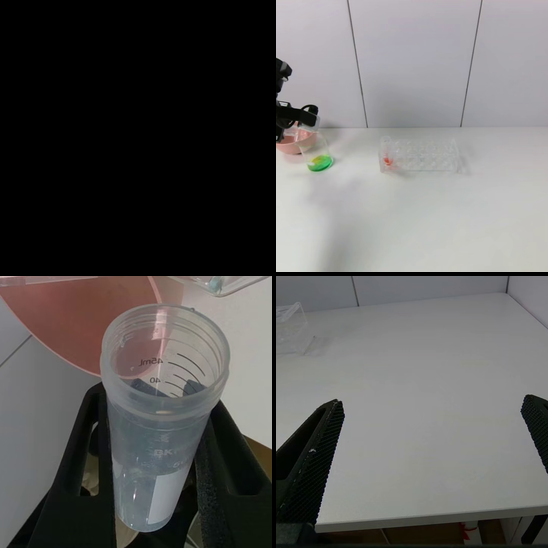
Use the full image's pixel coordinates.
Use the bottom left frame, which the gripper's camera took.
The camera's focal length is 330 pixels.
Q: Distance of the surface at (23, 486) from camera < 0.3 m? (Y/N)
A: N.
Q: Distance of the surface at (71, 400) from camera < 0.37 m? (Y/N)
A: N.
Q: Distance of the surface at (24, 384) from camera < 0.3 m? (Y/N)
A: N.
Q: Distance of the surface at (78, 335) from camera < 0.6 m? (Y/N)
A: Y.
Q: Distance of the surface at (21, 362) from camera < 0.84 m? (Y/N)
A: Y.
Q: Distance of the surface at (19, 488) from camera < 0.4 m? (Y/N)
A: N.
